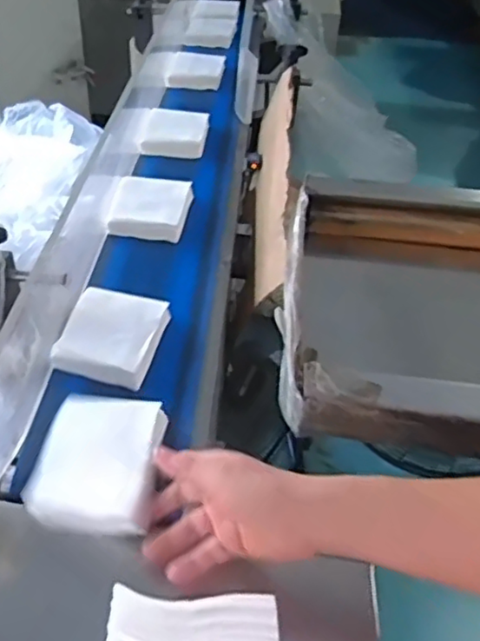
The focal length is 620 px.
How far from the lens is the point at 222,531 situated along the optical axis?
47.9cm

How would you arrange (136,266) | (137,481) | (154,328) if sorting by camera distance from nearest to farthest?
(137,481), (154,328), (136,266)

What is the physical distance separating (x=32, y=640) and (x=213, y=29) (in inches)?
43.11

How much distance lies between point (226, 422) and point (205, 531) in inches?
28.74

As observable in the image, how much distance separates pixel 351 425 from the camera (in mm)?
519

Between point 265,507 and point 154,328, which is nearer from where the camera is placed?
point 265,507

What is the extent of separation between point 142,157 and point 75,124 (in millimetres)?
339

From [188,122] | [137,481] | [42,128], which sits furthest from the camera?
[42,128]

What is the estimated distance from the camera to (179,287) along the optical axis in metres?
0.69

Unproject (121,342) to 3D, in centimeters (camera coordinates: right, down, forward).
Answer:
(-11.7, 1.8, 60.3)

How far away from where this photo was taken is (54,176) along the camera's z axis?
41.58 inches

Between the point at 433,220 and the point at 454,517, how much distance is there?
38.2cm

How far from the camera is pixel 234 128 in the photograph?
967 millimetres

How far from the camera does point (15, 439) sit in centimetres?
55.5

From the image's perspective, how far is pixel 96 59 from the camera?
1.78 metres

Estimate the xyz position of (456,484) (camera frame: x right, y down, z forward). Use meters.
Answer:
(0.128, 0.094, 0.424)

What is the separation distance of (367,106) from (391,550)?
1128 millimetres

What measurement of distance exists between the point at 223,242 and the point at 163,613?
470 millimetres

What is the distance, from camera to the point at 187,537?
48.3cm

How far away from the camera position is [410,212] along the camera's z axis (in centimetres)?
71.2

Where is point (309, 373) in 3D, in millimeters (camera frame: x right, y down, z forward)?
(52, 37, 523)

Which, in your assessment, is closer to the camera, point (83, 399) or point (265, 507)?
point (265, 507)

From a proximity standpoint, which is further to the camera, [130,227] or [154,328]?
[130,227]
